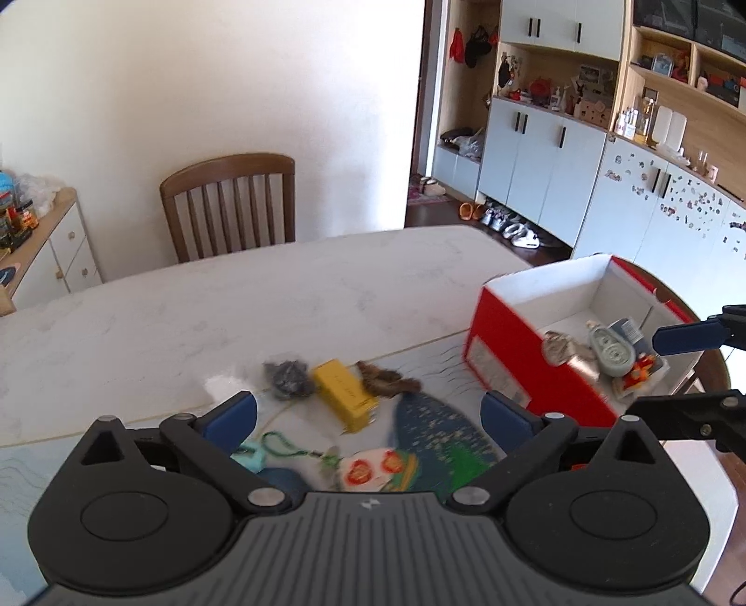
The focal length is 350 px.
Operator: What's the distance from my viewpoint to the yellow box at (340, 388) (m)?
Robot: 0.327 metres or so.
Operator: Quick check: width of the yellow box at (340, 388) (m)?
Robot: 0.039 metres or so.
